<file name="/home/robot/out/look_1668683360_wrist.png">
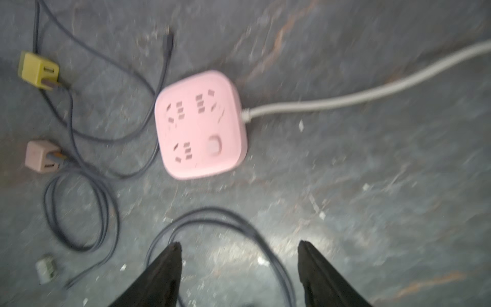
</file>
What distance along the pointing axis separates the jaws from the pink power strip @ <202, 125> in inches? roughly 4.4 in
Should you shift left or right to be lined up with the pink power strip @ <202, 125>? left
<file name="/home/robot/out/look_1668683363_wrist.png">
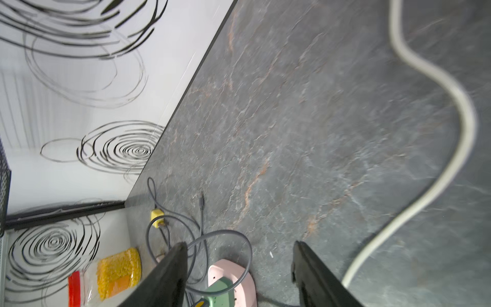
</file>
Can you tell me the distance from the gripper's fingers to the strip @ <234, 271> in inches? roughly 9.6 in
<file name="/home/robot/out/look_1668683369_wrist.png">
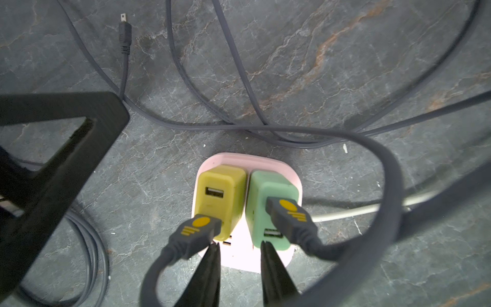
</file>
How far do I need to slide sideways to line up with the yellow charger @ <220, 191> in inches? left: 0.5 in
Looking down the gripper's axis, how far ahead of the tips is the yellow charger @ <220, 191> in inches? roughly 1.0 in
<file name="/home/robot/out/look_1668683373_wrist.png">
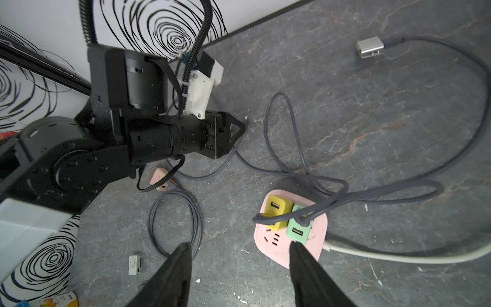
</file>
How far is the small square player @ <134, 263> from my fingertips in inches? roughly 17.0 in
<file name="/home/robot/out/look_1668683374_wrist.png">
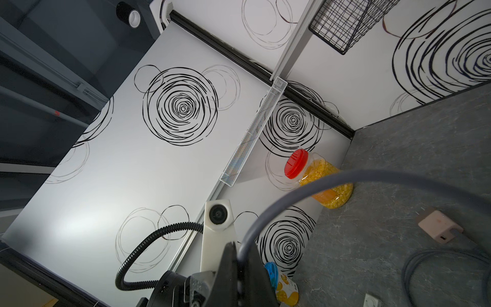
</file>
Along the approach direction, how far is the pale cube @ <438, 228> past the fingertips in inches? roughly 6.1 in
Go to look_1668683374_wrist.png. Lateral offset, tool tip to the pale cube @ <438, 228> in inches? right: 13.6 in
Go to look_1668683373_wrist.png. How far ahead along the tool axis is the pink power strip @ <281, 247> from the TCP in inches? roughly 4.3 in
